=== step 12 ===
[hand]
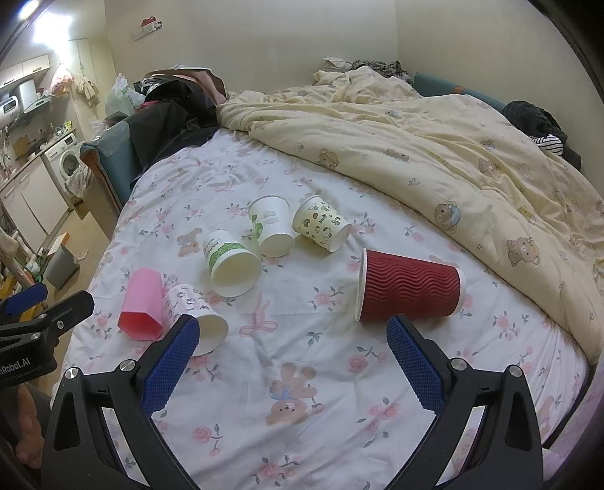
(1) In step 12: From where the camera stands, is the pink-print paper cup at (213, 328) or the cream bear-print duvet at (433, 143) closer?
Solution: pink-print paper cup
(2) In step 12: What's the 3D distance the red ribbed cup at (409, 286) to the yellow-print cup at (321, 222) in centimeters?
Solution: 16.0
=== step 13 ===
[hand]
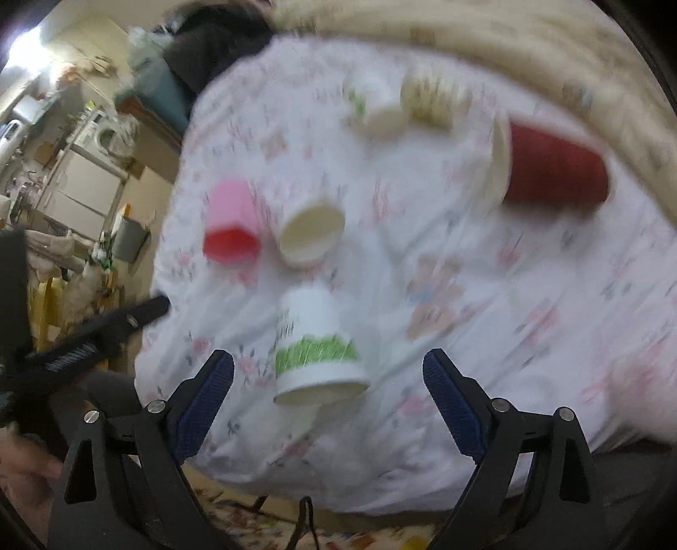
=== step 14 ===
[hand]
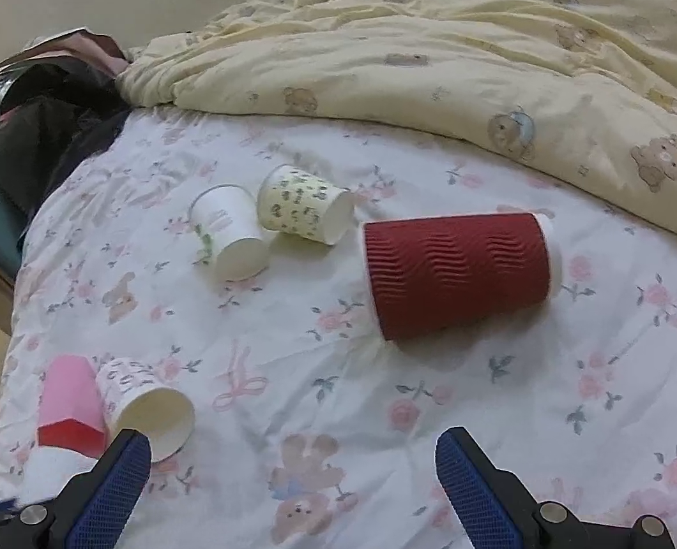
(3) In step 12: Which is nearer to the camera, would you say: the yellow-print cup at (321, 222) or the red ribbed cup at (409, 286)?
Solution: red ribbed cup
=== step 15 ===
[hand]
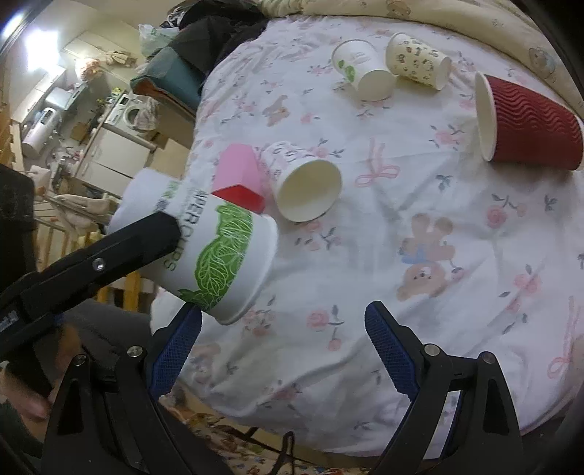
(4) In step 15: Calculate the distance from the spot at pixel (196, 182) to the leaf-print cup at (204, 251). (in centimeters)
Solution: 30.8
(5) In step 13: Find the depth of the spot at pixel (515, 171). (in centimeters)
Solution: 15.4
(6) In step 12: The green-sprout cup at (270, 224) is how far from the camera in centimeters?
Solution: 33.8
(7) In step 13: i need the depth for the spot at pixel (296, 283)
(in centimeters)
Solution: 26.3
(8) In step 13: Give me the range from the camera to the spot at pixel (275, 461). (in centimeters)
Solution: 19.0
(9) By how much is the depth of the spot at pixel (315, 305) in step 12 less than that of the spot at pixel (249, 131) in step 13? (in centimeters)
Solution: 8.7
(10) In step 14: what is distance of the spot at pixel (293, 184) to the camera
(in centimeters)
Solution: 35.1
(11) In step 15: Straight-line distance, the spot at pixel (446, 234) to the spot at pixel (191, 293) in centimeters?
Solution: 19.5
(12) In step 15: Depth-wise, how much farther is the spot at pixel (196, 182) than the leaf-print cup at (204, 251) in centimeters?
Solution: 26.4
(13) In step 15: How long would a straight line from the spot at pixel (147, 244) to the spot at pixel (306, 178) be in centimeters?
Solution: 15.0
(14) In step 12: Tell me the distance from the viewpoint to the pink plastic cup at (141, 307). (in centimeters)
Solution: 24.2
